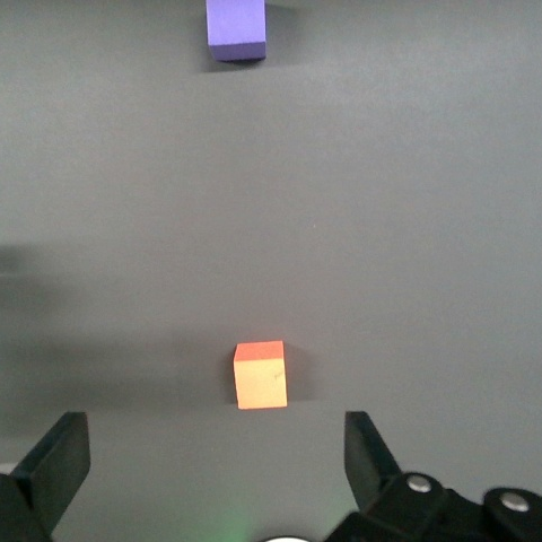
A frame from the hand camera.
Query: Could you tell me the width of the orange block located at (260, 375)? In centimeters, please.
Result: 6.2 cm.
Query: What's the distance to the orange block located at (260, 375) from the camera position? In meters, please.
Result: 0.525 m.
